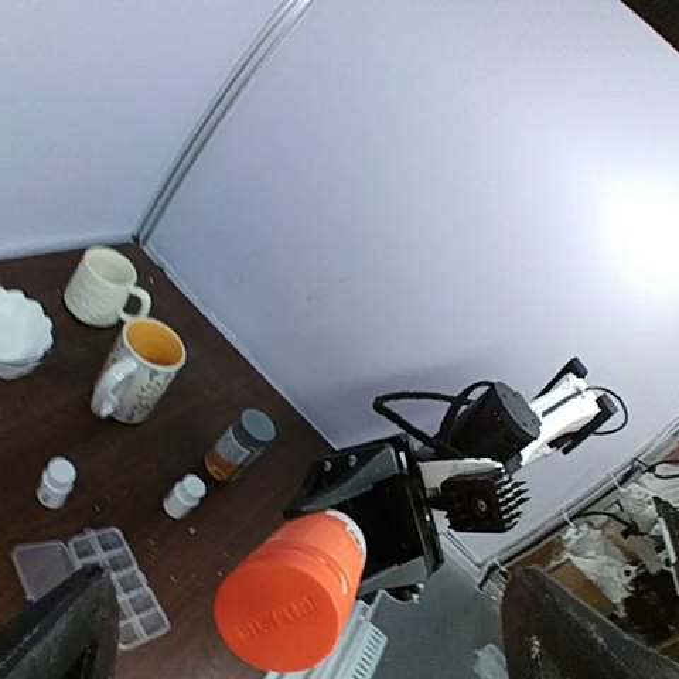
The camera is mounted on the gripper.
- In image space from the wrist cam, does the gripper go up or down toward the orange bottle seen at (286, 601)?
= down
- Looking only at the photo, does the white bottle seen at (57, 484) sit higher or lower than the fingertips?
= higher
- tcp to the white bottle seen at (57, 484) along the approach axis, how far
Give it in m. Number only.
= 0.271
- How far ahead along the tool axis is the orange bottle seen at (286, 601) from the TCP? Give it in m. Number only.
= 0.049
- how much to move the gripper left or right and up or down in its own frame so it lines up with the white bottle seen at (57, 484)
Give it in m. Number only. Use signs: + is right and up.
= [-0.260, -0.212]
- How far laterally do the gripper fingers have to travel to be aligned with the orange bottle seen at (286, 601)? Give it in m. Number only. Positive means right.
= -0.010
